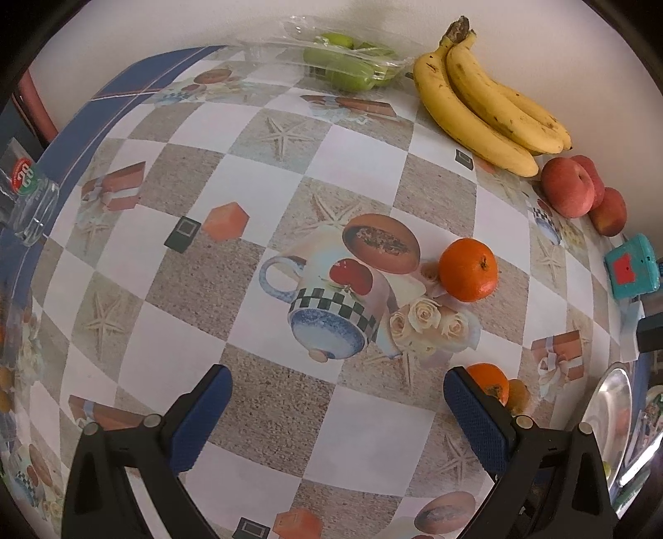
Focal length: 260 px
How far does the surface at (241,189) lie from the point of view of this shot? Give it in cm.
16.0 cm
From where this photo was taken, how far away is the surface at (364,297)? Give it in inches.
6.0 in
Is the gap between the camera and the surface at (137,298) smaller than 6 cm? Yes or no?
no
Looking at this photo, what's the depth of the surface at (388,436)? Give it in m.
0.132 m
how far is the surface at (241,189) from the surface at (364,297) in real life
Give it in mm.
112 mm
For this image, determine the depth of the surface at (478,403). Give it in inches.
3.1 in
